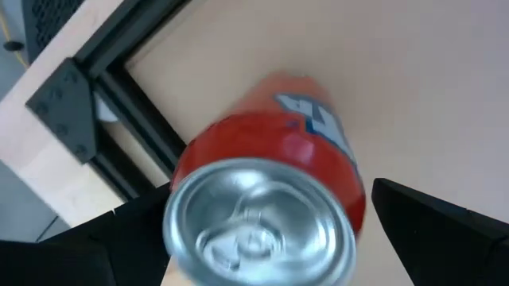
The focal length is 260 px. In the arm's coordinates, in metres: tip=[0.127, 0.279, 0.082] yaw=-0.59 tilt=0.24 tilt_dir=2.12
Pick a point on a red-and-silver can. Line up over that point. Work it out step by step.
Red-and-silver can: at (264, 214)
Going straight down, the gripper lands at: (280, 190)
Gap right in the image ≈ 0.001 m
Gap up in the image ≈ 0.011 m, ignoring height (the point only appears below the landing spot because of the viewpoint)
Image right, in the arm's axes = (cos(yaw), sin(yaw)) = (cos(-0.59), sin(-0.59)) = (0.831, -0.556)
Image up, in the arm's axes = (-sin(yaw), cos(yaw)) = (0.556, 0.831)
Move = gap right * image right + gap up * image up = 0.001 * (0.831, -0.556) + 0.011 * (0.556, 0.831) = (0.007, 0.009) m
New position = tip + move = (0.127, 0.279) + (0.007, 0.009) = (0.134, 0.288) m
Length of the move = sqrt(0.007^2 + 0.009^2) = 0.011 m
Already lined up (within 0.02 m)? 0.011 < 0.02, so yes
